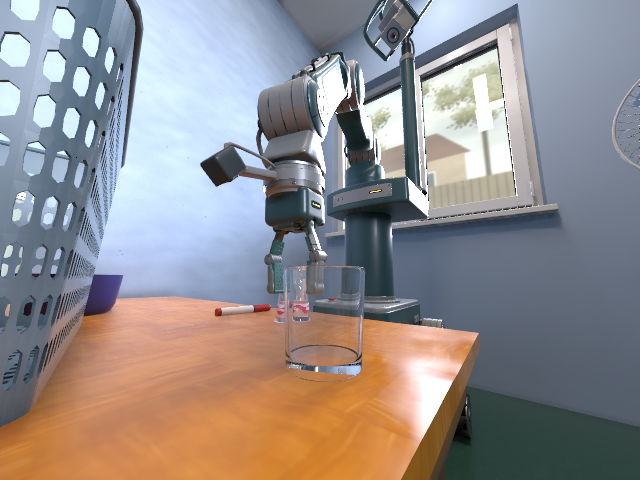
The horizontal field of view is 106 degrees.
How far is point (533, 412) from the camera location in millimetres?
989

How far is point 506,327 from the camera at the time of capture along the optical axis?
116.9cm

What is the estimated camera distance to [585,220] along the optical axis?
3.465ft

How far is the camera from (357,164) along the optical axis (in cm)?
87.0

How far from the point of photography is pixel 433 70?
1644 mm

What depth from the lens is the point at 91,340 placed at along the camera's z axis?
1.013 ft

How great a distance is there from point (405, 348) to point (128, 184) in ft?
3.840

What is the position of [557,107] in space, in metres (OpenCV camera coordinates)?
(1.151, -0.642, 1.165)

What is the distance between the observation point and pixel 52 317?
15.7 centimetres

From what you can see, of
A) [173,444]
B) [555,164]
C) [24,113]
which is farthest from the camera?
[555,164]

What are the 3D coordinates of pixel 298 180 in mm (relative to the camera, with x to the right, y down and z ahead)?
(-22, -60, 244)

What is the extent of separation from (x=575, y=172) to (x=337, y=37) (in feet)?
6.635

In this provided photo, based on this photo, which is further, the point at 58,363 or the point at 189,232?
the point at 189,232

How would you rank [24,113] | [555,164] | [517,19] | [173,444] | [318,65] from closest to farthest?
1. [173,444]
2. [24,113]
3. [318,65]
4. [555,164]
5. [517,19]

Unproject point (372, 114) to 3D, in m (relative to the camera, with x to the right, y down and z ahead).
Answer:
(0.849, -2.030, 3.886)

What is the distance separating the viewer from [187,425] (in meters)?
0.134

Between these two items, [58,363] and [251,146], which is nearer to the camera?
[58,363]

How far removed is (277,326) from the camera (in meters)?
0.414

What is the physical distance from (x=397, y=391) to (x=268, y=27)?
2.273 meters

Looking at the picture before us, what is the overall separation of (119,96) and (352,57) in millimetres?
2312

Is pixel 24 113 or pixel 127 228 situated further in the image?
pixel 127 228

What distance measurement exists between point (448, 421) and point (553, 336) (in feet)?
4.386

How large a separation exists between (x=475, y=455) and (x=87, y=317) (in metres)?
1.106
